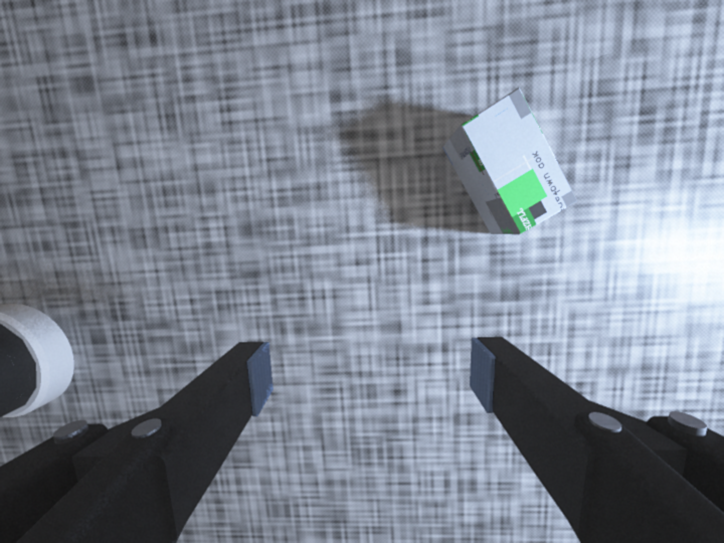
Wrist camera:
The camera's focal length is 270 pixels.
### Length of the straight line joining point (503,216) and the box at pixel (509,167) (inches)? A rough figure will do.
~1 inch

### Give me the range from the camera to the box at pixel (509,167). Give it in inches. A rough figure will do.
It's roughly 6 inches from the lens.

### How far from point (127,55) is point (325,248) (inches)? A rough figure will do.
I get 8 inches.

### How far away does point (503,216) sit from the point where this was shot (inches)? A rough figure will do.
Around 6 inches.

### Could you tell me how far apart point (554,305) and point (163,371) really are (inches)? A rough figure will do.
It comes to 12 inches.

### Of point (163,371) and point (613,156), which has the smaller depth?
Point (613,156) is nearer.

